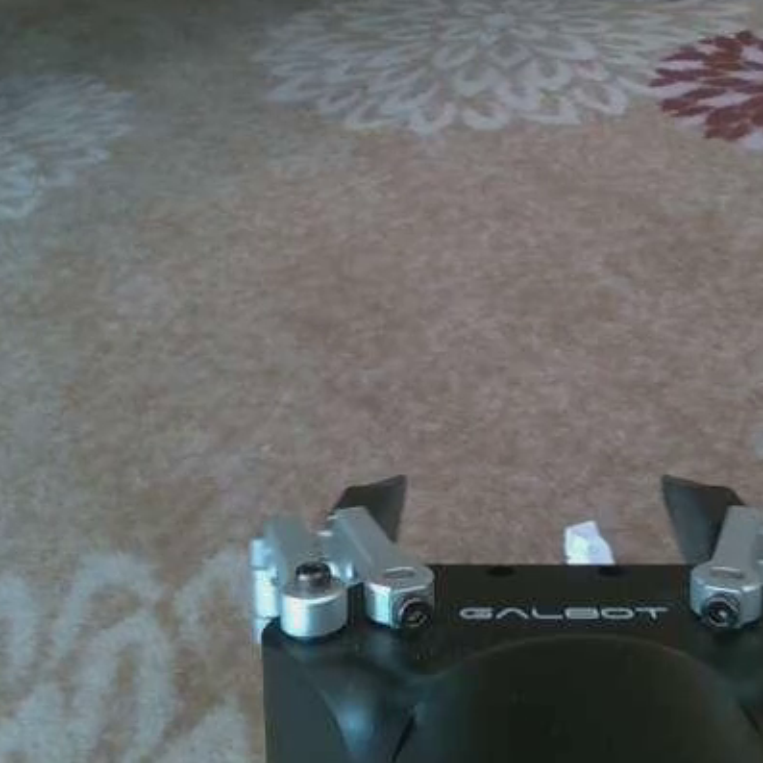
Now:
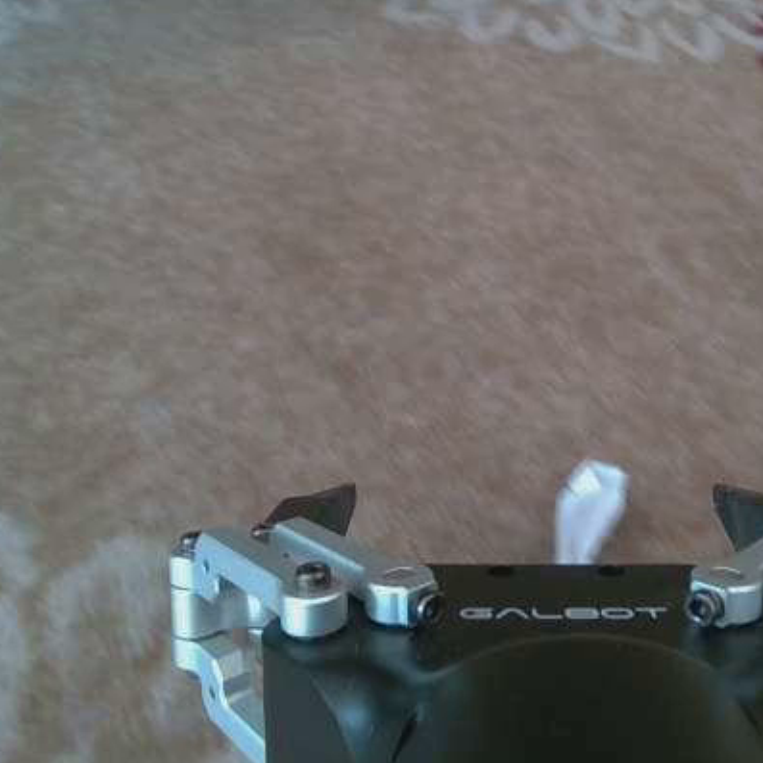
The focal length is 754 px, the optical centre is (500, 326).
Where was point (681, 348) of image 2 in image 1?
[634, 334]
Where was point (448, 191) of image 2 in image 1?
[426, 253]
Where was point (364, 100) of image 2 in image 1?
[342, 198]
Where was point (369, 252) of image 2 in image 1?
[372, 311]
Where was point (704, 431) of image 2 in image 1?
[663, 390]
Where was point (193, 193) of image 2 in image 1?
[218, 294]
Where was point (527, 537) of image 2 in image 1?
[539, 491]
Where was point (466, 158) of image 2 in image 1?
[435, 226]
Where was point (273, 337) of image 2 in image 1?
[309, 388]
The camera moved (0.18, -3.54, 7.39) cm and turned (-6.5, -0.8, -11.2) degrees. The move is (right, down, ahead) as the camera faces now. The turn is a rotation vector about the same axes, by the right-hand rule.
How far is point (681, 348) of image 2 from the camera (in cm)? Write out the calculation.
Match in image 1: (634, 334)
Lens distortion: small
With the camera's turn undone = (634, 334) rotated by (6.5, 0.8, 11.2) degrees = (650, 276)
Parallax in y = 276 − 348 = -72 px
Pixels from centre = 276 − 326 = -50 px
Depth = (focal length × move down − pixels from centre × move ahead) ÷ parallax = (754 × (-3.54) − (-50) × 7.39) ÷ (-72) = (-2669.16 − (-369.5)) ÷ (-72) = -2299.66 ÷ (-72) = 31.9 cm
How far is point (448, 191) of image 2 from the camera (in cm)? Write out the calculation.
Match in image 1: (426, 253)
Lens distortion: small
With the camera's turn undone = (426, 253) rotated by (6.5, 0.8, 11.2) degrees = (460, 154)
Parallax in y = 154 − 191 = -37 px
Pixels from centre = 154 − 326 = -172 px
Depth = (focal length × move down − pixels from centre × move ahead) ÷ parallax = (754 × (-3.54) − (-172) × 7.39) ÷ (-37) = (-2669.16 − (-1271.08)) ÷ (-37) = -1398.08 ÷ (-37) = 37.8 cm
